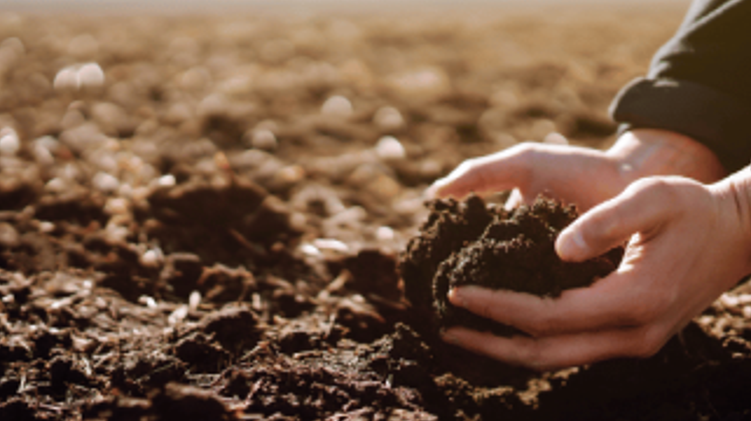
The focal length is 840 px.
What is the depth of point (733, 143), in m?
0.515
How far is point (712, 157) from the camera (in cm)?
52.6
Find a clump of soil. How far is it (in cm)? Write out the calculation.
Location: (492, 256)
Edge pixels: (403, 267), (621, 249)
Apparent size = √((621 − 403)² + (267 − 249)²) = 219 px
Actual size ≈ 11.5 cm
Depth = focal length × actual size ÷ apparent size = 840 × 11.5 ÷ 219 = 44.1 cm
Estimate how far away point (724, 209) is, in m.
0.419
